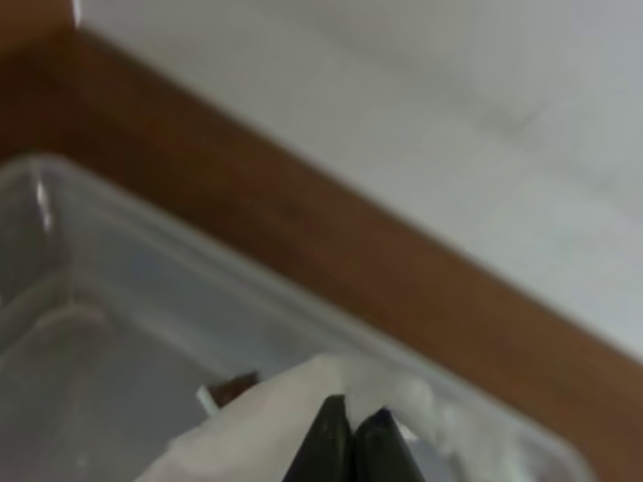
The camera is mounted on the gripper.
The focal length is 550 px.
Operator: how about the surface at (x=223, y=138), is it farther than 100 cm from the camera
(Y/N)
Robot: N.
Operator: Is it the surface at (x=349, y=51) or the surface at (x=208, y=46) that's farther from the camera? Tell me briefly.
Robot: The surface at (x=208, y=46), it's more distant.
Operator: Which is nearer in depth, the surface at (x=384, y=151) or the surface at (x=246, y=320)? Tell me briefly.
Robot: The surface at (x=246, y=320), by the look of it.
